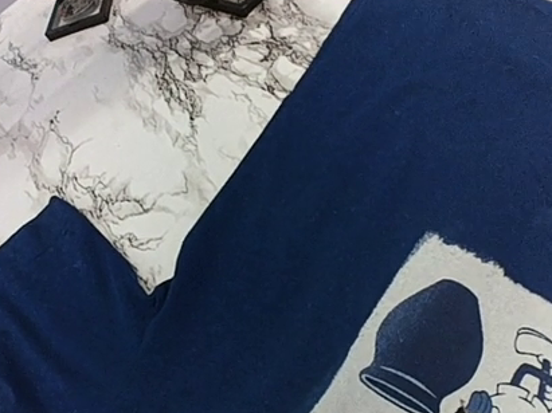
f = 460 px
(1) Need the farther of the spot at pixel [220, 18] and the spot at pixel [308, 251] from the camera.
Solution: the spot at pixel [220, 18]
(2) i need the depth for the spot at pixel [250, 372]
Solution: about 23.9cm
(3) The spot at pixel [63, 101] or the spot at pixel [231, 322], which one's closer?
Solution: the spot at pixel [231, 322]
(4) is the spot at pixel [313, 406] behind the spot at pixel [238, 110] depth-wise
Return a boolean.
Solution: false
